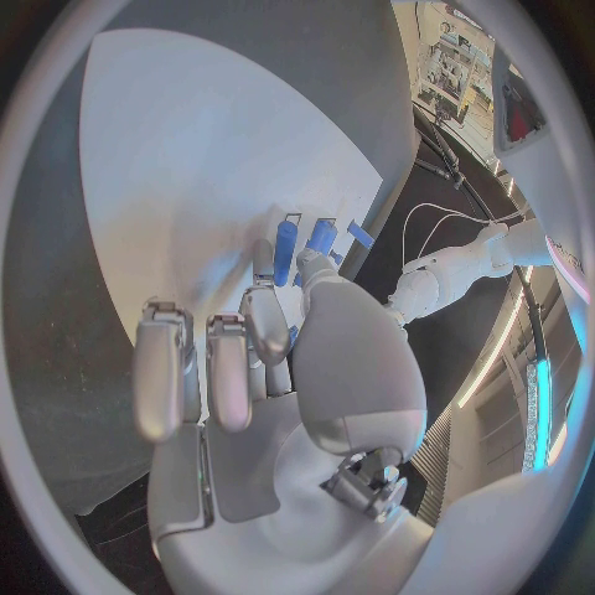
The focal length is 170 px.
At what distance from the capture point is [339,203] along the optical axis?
19.3cm

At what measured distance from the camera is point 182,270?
8.9 centimetres

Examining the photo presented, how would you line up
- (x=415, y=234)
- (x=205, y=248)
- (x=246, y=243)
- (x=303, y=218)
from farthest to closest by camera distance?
(x=415, y=234) → (x=303, y=218) → (x=246, y=243) → (x=205, y=248)

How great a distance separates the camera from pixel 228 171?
0.253 ft

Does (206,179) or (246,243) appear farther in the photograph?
(246,243)

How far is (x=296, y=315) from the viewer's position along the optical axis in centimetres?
32.7

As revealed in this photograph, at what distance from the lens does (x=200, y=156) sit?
6.2cm

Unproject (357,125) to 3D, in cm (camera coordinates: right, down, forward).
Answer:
(6.9, -14.4, 13.3)

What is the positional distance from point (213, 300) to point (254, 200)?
69 mm

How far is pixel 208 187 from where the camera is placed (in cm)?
7.4

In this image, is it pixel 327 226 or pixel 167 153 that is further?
pixel 327 226

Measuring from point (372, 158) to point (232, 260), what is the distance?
8.93 inches

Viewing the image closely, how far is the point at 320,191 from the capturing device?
150mm

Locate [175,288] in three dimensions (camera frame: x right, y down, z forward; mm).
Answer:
(-73, -4, 90)

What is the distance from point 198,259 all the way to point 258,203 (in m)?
0.049

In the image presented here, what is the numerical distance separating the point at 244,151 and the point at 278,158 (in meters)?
0.026

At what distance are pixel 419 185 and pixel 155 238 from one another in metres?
0.799

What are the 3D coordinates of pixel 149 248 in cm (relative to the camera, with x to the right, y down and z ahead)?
(-7.2, -1.9, 6.5)

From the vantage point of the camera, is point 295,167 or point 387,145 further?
point 387,145

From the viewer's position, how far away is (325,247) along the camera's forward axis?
0.156 metres

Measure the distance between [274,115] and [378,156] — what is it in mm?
220

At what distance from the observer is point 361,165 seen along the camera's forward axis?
7.19 inches

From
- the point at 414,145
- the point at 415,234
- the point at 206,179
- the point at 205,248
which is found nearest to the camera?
the point at 206,179
